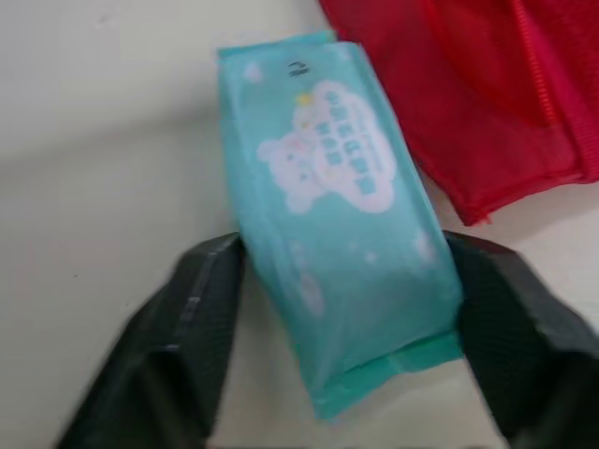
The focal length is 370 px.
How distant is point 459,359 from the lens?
0.09 meters

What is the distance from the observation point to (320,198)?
0.09 metres

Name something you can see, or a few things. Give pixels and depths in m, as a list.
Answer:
- teal wipes pack (328, 187): 0.087 m

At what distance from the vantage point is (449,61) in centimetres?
11.0

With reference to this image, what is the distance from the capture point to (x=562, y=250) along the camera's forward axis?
0.10 metres

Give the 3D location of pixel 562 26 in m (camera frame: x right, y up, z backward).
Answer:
(0.080, 0.061, -0.110)

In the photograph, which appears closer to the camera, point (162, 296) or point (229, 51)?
point (162, 296)

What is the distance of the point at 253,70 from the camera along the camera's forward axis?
101 mm

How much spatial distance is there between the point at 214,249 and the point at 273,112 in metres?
0.04

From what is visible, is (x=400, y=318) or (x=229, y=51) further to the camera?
(x=229, y=51)

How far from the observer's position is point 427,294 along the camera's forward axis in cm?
8.0

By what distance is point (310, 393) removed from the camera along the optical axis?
79 millimetres

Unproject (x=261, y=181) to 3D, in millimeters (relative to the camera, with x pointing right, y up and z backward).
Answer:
(-10, 11, -89)

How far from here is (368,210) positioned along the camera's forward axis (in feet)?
0.28

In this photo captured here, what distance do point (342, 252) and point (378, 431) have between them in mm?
43

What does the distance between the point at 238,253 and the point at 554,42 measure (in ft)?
0.37

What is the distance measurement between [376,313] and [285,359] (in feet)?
0.09
